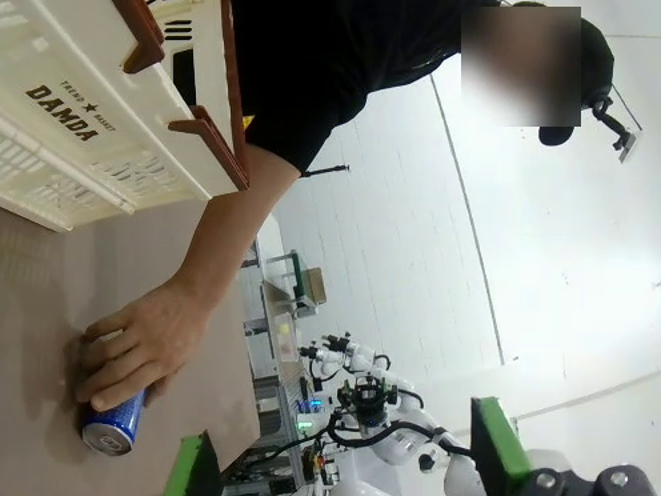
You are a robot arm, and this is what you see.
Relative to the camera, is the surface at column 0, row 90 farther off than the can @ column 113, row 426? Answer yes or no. No.
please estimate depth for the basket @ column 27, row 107 Roughly 23.4 centimetres.
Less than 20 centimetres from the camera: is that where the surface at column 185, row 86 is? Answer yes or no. No.
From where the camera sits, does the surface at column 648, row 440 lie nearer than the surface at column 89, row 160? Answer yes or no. No.
